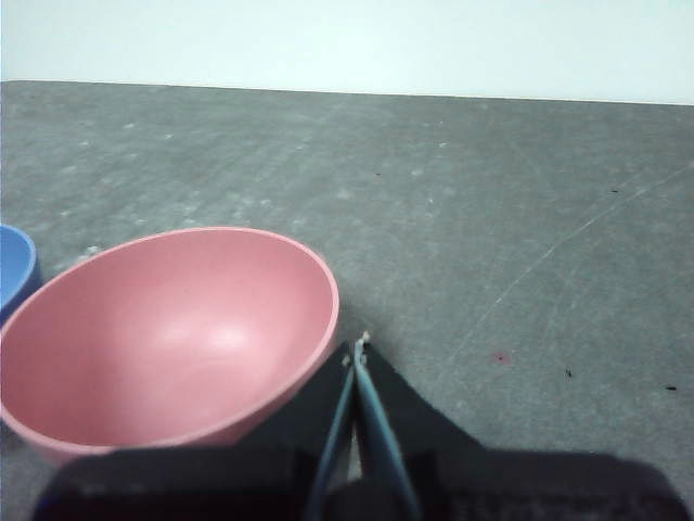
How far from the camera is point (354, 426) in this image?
0.121 metres

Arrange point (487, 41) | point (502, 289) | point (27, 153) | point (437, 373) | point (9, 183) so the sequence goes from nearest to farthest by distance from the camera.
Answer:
point (437, 373) < point (502, 289) < point (9, 183) < point (27, 153) < point (487, 41)

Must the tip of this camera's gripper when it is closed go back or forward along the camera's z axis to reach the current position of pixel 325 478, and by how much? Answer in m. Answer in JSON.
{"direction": "back", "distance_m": 0.050}

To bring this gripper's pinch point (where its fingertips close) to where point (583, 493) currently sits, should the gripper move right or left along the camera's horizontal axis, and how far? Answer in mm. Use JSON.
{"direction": "right", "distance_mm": 25}

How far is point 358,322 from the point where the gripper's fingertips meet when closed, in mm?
187

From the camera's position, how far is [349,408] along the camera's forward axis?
111 millimetres

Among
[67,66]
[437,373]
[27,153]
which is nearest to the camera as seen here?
[437,373]

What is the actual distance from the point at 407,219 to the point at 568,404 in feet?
0.698

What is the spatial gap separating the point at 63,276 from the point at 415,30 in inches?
23.46

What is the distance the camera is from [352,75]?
74.7 centimetres

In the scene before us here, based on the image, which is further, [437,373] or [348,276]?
[348,276]

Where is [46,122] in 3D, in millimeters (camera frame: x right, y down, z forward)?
(-433, -192, 687)

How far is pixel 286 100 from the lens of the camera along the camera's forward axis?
0.739m

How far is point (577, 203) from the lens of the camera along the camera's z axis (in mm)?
439

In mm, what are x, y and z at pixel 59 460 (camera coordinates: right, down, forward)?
(-104, 71, 172)

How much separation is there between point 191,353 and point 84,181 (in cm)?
32.7

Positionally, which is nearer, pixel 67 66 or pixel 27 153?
pixel 27 153

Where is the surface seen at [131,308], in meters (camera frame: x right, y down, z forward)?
(-0.126, 0.028, 0.277)

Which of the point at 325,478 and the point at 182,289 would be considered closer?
the point at 325,478

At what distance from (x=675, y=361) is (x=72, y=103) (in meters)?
0.842

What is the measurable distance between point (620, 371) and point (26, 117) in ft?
2.647

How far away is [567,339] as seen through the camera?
30.0 centimetres

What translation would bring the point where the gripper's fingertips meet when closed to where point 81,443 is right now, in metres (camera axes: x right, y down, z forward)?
(-0.121, 0.055, 0.083)

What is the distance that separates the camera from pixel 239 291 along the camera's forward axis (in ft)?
0.956

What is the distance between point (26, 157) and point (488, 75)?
1.988 feet

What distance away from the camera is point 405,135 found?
0.602 m

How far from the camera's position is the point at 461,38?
68.0cm
